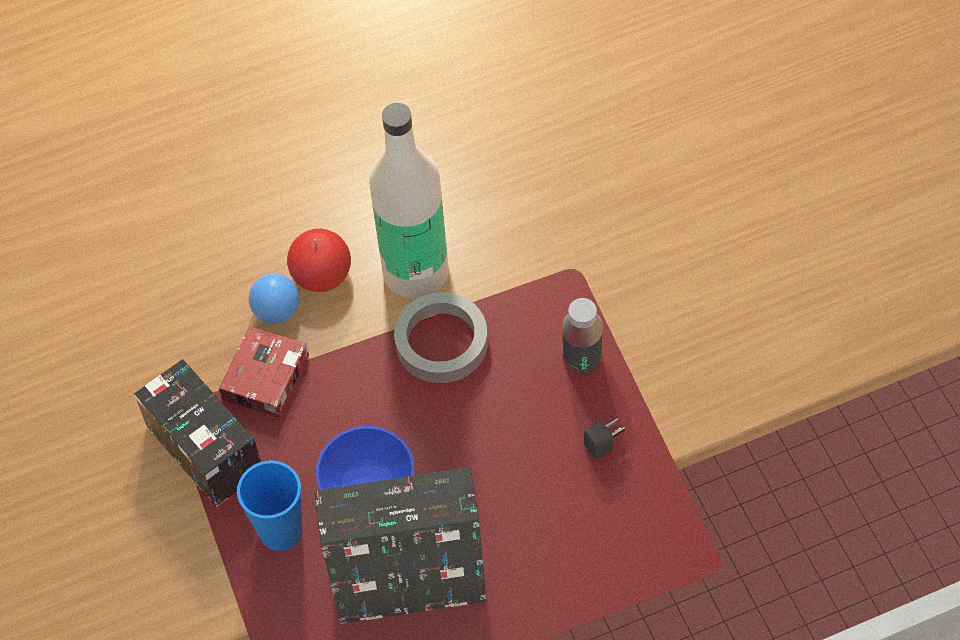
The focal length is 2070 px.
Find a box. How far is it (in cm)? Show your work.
Position in the image: (264, 371)
Opposite edges: (247, 407), (280, 336)
Apparent span = sqrt((280 - 247)^2 + (407 - 336)^2) = 78 px
Real span ≈ 8.9 cm
Distance = focal length * real span / apparent span = 2070 * 8.9 / 78 = 236.2 cm
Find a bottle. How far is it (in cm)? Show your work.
Position in the image: (582, 338)
Opposite edges: (562, 337), (601, 337)
Apparent span = 601 - 562 = 39 px
Real span ≈ 4.2 cm
Distance = focal length * real span / apparent span = 2070 * 4.2 / 39 = 222.9 cm
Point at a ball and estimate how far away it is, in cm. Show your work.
Position in the image: (273, 298)
Opposite edges: (248, 299), (298, 299)
Apparent span = 298 - 248 = 50 px
Real span ≈ 5.6 cm
Distance = focal length * real span / apparent span = 2070 * 5.6 / 50 = 231.8 cm
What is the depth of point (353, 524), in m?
1.992
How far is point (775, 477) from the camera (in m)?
2.976
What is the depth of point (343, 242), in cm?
233.7
